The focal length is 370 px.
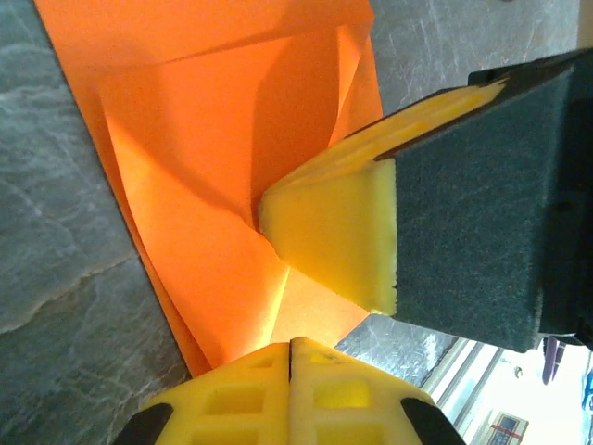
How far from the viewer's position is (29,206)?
6.3 centimetres

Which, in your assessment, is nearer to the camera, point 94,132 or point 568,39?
point 94,132

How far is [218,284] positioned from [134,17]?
0.199 ft

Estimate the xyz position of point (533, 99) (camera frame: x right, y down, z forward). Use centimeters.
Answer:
(4.2, -2.2, 6.3)

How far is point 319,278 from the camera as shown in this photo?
87 mm

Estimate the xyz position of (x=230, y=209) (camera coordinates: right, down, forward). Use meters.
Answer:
(-0.015, -0.003, 0.091)

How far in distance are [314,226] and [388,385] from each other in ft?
0.118

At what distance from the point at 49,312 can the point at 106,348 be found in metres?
0.013

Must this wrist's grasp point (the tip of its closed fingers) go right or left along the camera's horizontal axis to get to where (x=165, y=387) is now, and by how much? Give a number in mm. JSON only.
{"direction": "left", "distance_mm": 30}

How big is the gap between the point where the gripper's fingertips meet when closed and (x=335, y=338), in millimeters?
36

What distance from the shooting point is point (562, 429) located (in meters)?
0.430

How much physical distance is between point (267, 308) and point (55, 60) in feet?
0.243

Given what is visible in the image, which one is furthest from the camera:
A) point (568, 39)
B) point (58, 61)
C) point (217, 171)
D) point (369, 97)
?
point (568, 39)

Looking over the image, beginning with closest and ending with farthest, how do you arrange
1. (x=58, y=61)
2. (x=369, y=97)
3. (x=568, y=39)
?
(x=58, y=61) → (x=369, y=97) → (x=568, y=39)

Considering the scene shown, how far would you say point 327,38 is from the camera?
0.106m

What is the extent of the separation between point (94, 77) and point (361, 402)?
81mm

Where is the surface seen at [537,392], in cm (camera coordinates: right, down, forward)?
(22.6, 15.5, 33.1)

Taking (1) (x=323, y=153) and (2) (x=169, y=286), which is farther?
(1) (x=323, y=153)

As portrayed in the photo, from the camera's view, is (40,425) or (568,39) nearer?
(40,425)

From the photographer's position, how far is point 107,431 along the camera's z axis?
75 millimetres

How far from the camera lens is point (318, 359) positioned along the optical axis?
0.262 feet

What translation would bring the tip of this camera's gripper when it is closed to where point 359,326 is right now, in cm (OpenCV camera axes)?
(2.4, 0.4, 4.2)

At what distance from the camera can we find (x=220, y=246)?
0.090 meters

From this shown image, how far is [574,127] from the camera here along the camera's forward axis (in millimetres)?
68

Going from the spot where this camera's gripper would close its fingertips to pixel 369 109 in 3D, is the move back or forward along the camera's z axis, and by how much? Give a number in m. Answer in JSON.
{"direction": "forward", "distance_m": 0.036}

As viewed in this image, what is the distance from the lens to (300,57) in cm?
10.0

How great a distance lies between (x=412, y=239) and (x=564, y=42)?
1.267ft
